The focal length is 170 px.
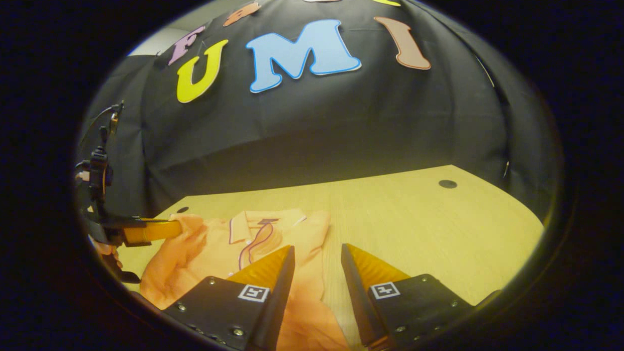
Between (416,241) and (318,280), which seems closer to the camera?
(318,280)

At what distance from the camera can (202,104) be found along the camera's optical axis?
1.442ft

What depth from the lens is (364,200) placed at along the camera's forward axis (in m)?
0.347

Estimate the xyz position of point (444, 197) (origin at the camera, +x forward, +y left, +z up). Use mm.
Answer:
(266, -298, -55)

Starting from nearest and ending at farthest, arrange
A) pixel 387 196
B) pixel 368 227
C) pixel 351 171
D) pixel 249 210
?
pixel 368 227 < pixel 387 196 < pixel 249 210 < pixel 351 171

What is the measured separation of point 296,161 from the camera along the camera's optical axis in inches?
18.83

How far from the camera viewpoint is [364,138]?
0.431 metres

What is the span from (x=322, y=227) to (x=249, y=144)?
1.241ft

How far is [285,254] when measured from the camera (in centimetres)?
12.6

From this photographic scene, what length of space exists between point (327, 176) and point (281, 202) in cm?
16.9

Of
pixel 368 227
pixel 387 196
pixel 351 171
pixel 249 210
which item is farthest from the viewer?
pixel 351 171

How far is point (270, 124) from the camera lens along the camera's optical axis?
1.452ft

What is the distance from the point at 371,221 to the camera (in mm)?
265

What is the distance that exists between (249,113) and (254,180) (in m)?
0.250

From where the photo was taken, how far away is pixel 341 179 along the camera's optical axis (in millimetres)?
490

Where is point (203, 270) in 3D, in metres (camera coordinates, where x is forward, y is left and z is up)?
(0.162, 0.169, -0.163)

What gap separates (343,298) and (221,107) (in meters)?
0.627

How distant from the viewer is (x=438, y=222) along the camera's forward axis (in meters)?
0.204

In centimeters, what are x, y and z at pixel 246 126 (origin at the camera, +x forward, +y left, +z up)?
(45.2, 20.5, 17.4)

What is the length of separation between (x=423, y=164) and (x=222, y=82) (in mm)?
764

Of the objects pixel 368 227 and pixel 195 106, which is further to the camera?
pixel 195 106

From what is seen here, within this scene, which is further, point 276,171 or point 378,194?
point 276,171

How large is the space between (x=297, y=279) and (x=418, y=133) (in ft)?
1.696
